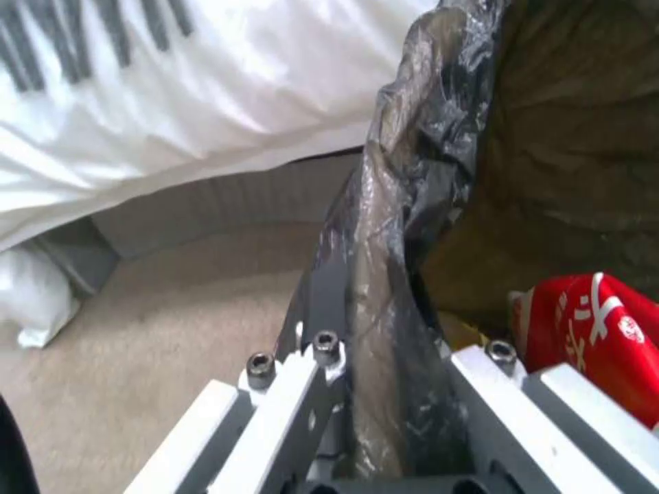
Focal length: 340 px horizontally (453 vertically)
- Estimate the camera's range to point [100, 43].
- 0.417 m
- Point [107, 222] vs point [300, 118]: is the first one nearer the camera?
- no
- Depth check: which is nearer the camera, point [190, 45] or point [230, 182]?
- point [190, 45]
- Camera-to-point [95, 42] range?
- 0.417 m
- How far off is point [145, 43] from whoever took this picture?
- 0.415 m
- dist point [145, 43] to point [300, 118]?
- 0.202 m
